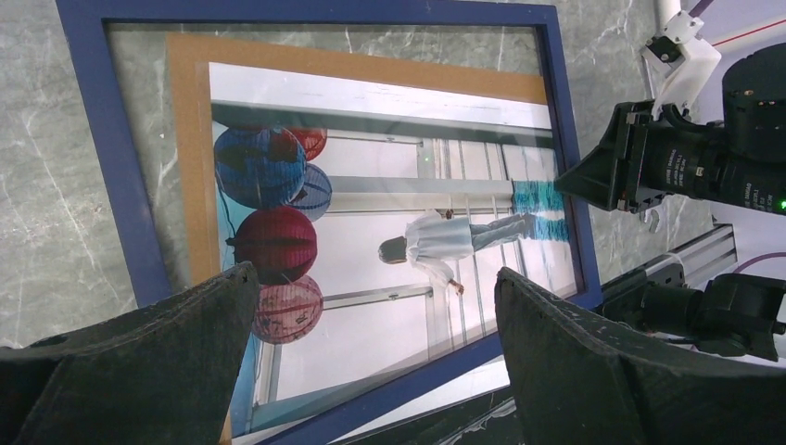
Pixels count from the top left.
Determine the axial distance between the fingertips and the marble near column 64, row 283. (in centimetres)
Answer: About 4.4 cm.
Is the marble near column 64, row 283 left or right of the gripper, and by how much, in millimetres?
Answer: 197 mm left to line up with the marble near column 64, row 283.
